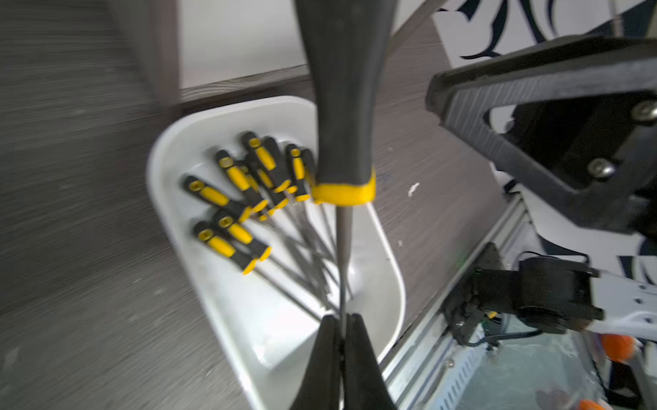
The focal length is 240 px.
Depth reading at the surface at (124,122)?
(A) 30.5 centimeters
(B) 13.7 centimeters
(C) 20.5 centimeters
C
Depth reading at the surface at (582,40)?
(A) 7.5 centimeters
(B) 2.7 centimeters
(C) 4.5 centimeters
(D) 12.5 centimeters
A
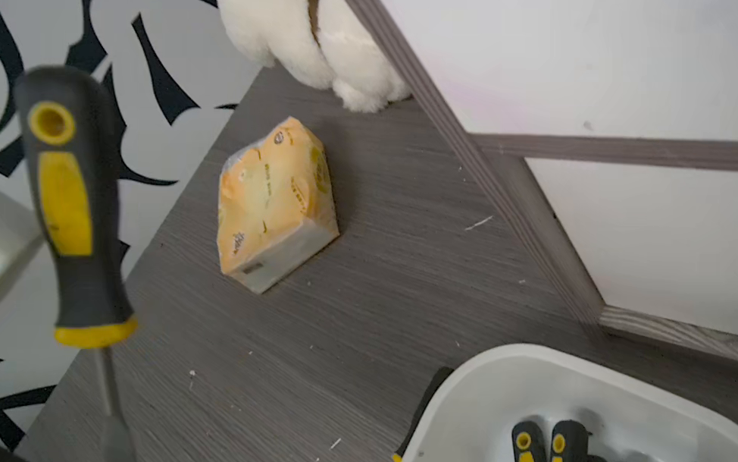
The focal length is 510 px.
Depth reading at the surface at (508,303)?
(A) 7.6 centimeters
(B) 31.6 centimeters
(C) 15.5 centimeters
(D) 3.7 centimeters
B
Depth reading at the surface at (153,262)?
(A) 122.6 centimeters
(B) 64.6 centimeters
B
